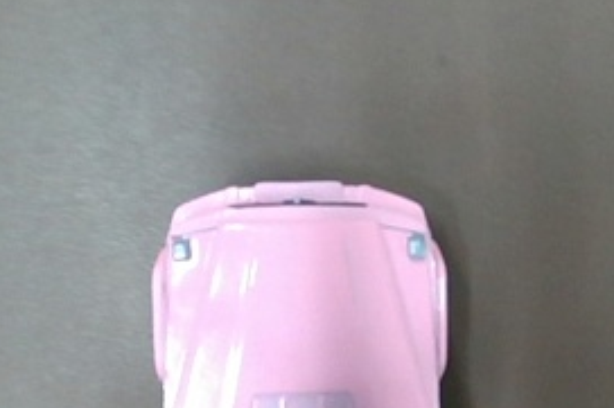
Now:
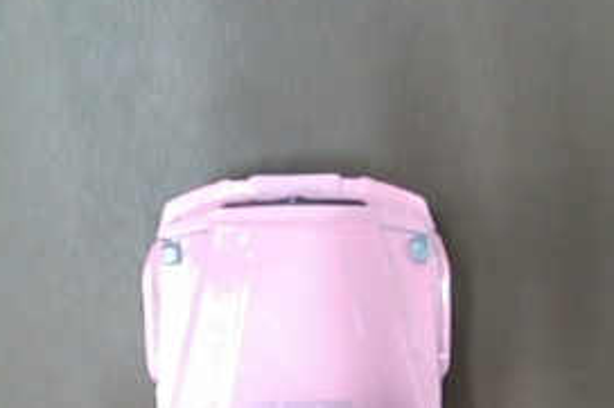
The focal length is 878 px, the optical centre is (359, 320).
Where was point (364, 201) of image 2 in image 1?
moved
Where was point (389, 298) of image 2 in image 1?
moved
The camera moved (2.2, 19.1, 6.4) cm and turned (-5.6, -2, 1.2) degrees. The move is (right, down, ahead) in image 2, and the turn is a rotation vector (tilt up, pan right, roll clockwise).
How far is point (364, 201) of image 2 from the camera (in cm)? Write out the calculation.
Match in image 1: it moved, so can't triangulate
Depth ≈ 14.4 cm
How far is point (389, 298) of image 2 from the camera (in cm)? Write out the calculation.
Match in image 1: it moved, so can't triangulate
Depth ≈ 14.1 cm
